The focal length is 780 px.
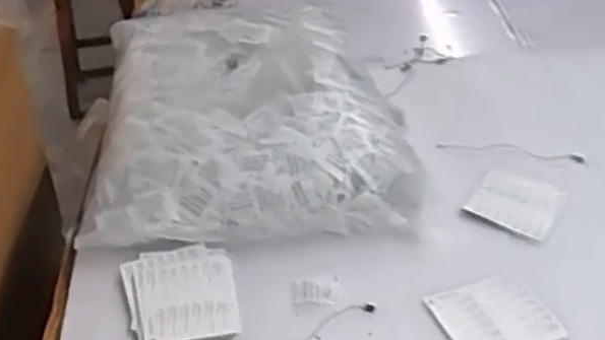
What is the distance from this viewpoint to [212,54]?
99.1cm

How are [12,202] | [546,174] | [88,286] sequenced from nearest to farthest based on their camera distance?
[88,286] → [546,174] → [12,202]

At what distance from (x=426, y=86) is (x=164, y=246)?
1.728 ft

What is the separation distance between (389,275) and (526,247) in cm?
15.7

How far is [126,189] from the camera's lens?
832 millimetres

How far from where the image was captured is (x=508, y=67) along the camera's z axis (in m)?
1.170

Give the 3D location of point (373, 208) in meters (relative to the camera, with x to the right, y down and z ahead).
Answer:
(0.074, 0.041, 0.837)

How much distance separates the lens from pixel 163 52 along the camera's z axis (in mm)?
975

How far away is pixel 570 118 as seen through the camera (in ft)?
3.737

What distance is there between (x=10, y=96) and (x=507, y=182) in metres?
0.861

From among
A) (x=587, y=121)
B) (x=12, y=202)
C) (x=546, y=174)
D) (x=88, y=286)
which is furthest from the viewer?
(x=12, y=202)

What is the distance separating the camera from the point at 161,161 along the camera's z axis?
2.742 feet

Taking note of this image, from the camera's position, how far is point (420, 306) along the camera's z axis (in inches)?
30.14

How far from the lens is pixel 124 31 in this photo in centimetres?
109.1

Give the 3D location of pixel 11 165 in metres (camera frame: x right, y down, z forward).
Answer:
(-0.519, -0.007, 1.364)

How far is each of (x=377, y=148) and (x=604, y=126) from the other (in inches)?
17.32

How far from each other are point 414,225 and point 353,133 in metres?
0.119

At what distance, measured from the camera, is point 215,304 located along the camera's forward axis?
2.448ft

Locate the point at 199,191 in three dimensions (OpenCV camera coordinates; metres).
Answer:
(-0.108, 0.022, 0.814)

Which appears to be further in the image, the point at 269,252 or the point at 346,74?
the point at 346,74

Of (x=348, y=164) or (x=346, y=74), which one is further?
(x=346, y=74)

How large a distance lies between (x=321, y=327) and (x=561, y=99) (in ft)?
1.932
